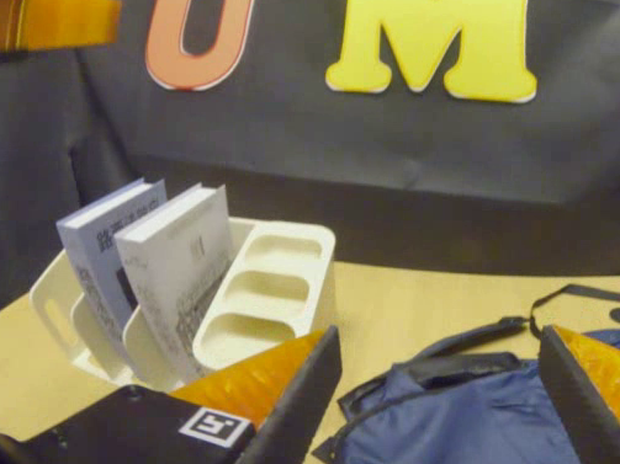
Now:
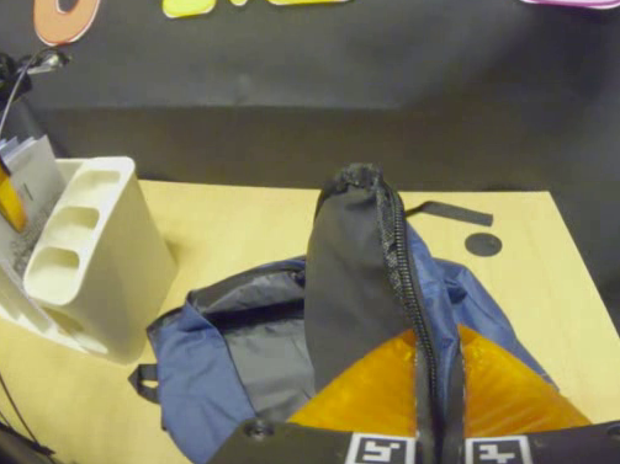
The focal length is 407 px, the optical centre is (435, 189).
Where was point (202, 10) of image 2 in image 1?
[374, 88]
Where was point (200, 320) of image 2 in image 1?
[410, 389]
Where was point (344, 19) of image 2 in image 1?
[518, 117]
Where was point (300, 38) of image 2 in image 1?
[473, 130]
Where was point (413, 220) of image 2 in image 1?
[564, 300]
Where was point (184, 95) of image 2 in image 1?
[340, 170]
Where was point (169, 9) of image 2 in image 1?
[334, 80]
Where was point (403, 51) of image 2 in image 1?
[572, 150]
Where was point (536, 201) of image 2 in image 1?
out of view
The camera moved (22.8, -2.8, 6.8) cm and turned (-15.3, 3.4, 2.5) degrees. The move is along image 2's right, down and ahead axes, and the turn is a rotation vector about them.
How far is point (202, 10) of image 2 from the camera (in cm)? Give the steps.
In image 1: (374, 88)
Lens distortion: too large to triangulate
Estimated depth ≈ 52.7 cm
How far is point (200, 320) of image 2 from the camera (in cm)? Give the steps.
In image 1: (410, 389)
Lens distortion: too large to triangulate
Estimated depth ≈ 38.5 cm
